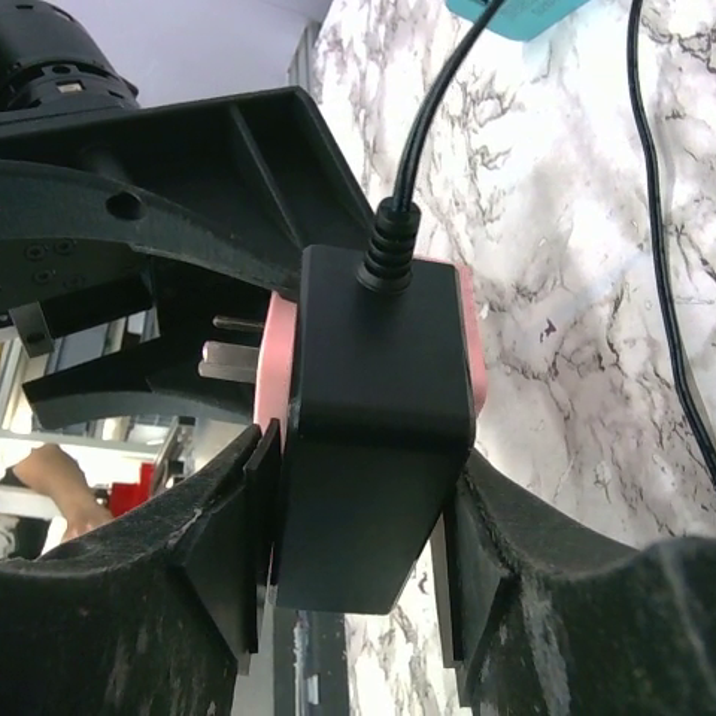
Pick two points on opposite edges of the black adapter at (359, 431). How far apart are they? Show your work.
Actual span ≈ 3.0 cm
Opposite edges: (288, 425), (472, 443)
Span in the image = √((472 - 288)² + (443 - 425)²) = 185 px
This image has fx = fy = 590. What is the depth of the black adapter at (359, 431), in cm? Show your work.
Distance = focal length × actual span / span in the image = 590 × 3.0 / 185 = 9.6 cm
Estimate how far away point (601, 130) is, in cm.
22.2
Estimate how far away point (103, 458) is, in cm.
209.6
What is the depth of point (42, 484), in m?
1.18
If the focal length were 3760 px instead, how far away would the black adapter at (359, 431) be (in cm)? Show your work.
Distance = focal length × actual span / span in the image = 3760 × 3.0 / 185 = 61.0 cm
